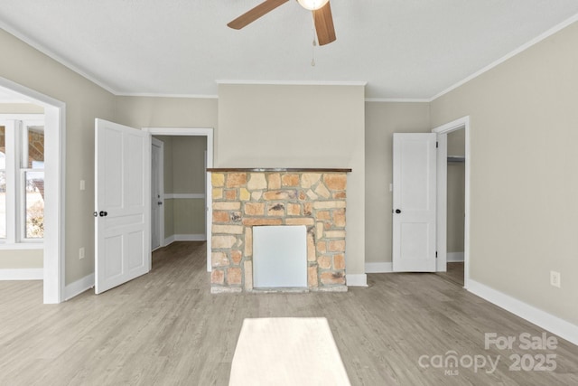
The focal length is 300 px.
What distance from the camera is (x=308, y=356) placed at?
2.20 metres

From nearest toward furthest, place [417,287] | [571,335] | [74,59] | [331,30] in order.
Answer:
[331,30]
[571,335]
[74,59]
[417,287]

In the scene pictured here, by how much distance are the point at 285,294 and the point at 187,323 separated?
1168 millimetres

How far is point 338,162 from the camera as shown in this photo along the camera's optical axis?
383cm

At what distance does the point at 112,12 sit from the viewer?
2.32 meters

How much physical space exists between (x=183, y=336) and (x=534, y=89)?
149 inches

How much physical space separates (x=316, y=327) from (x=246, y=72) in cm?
281

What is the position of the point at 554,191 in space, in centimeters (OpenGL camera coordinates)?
(226, 2, -257)

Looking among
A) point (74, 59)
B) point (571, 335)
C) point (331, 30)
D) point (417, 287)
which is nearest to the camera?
point (331, 30)

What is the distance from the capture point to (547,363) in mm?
2121

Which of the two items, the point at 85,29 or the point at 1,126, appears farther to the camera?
the point at 1,126

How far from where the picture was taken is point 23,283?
12.6 ft

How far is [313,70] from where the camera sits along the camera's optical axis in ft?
11.3

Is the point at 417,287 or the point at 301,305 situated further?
the point at 417,287

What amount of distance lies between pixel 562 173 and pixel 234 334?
3.04 meters

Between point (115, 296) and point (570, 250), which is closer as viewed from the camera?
point (570, 250)

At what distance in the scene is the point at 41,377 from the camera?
196 centimetres

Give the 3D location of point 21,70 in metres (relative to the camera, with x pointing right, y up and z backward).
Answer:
(-2.44, 1.12, -2.74)

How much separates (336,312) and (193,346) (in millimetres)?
1373

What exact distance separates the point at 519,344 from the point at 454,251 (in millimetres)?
2663

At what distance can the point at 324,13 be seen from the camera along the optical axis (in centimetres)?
177

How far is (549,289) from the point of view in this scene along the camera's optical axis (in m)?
2.60

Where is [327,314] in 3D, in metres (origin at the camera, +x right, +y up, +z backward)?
(0.37, -1.18, -2.94)
